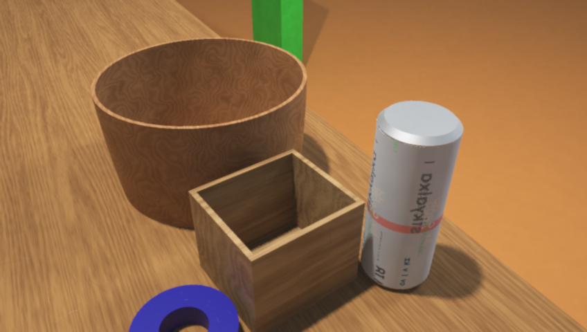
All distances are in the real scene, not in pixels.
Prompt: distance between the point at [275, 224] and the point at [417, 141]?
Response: 0.16 metres.

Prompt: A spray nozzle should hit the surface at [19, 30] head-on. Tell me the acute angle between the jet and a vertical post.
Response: 0°.

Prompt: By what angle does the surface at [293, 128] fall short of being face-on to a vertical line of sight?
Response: 88°.

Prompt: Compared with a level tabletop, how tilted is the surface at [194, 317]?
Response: 90°.

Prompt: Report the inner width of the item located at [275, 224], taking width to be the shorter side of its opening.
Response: 0.07 metres.

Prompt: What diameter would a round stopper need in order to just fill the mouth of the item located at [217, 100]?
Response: 0.18 metres.

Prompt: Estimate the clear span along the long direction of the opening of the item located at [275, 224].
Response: 0.08 metres.

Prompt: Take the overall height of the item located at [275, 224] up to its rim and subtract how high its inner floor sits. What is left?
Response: 0.07 metres.

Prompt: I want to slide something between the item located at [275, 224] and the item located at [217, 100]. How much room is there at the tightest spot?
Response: 0.02 metres.

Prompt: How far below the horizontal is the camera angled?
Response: 35°.

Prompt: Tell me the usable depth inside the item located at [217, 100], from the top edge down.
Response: 0.10 metres.

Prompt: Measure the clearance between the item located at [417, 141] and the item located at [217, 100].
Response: 0.09 metres.

